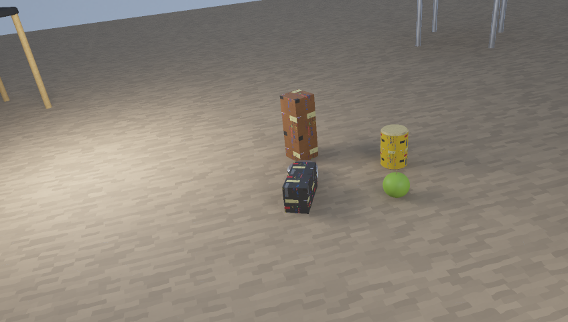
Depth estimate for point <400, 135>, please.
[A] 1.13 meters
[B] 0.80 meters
[A] 1.13 meters
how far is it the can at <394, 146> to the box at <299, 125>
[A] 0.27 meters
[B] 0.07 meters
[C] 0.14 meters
[A] 0.27 meters
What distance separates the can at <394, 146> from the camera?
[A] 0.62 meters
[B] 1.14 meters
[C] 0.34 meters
[B] 1.14 meters
